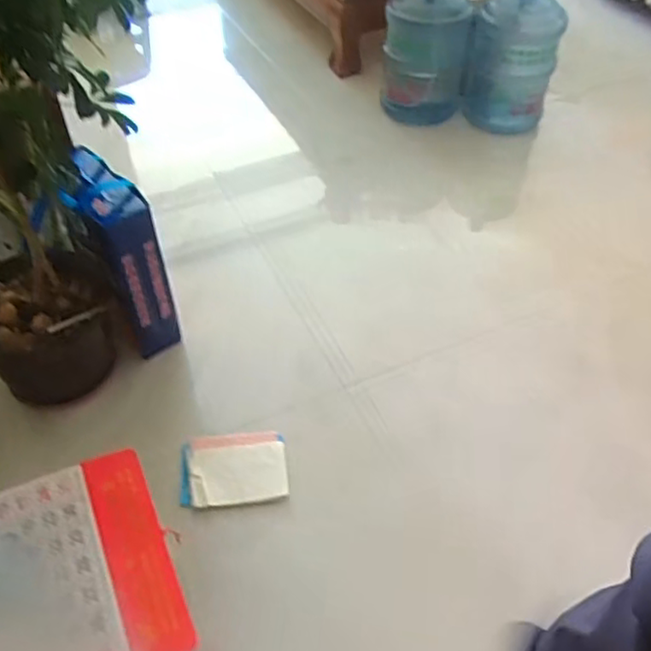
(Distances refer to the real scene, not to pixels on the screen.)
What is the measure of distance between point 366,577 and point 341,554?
6.3 cm

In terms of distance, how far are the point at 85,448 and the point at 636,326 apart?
1344 millimetres

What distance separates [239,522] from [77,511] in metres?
0.336

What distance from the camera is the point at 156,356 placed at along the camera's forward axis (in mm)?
1543

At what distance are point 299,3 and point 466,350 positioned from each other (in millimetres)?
1751

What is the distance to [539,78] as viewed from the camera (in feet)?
6.868

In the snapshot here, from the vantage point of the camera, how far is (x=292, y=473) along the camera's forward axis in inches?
53.67

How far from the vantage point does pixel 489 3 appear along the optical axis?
201.9 centimetres

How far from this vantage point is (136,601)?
941mm

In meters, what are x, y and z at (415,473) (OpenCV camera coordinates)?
(0.190, 0.312, 1.427)

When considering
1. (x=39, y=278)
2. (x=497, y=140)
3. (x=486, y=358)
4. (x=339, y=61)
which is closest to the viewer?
(x=39, y=278)

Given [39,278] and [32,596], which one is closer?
[32,596]

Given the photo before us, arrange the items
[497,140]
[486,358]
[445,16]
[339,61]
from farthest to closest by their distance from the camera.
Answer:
[339,61], [497,140], [445,16], [486,358]

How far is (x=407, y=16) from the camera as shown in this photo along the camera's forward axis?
6.752 ft

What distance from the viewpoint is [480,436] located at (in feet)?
4.917

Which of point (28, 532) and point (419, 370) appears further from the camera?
point (419, 370)

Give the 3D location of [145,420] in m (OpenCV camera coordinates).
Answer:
(-0.397, 0.210, 1.496)

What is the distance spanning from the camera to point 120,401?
149.3cm

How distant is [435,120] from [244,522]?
4.911 feet

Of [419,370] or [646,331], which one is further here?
[646,331]

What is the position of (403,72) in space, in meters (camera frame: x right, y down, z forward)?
(0.249, -0.806, 2.156)

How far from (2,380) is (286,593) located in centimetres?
71.3

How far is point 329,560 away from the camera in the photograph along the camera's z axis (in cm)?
128.5
